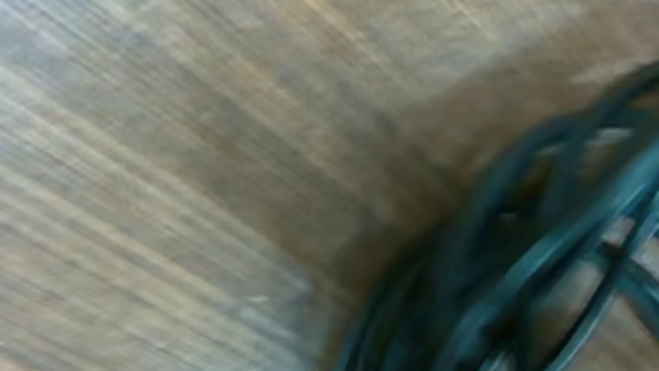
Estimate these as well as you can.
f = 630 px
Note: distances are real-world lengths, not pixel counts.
Straight-line distance, pixel (197, 255) to pixel (137, 43): 35 millimeters.
The estimated depth of pixel (496, 311) from the camera is 105 millimeters.
The distance of pixel (282, 171) from pixel (199, 337) is about 34 millimeters.
Pixel (514, 28) has a depth from the camera of 101 millimeters.
Pixel (197, 255) lies at roughly 105 millimeters from the camera.
Given pixel (199, 337) and pixel (137, 43), the farther one from the lens is pixel (199, 337).
